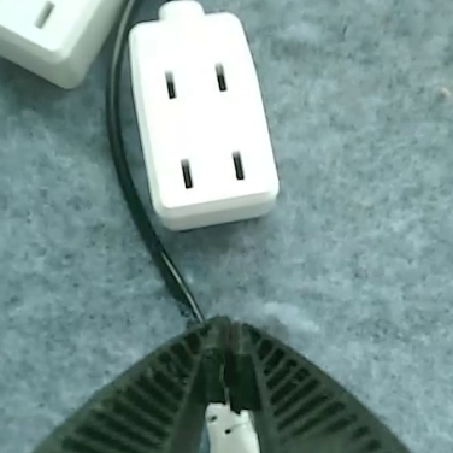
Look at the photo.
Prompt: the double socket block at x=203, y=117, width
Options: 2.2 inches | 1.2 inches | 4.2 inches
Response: 1.2 inches

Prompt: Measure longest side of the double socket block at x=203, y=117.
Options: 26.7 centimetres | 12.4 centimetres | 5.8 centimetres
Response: 5.8 centimetres

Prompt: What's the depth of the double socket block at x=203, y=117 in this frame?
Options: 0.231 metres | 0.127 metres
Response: 0.127 metres

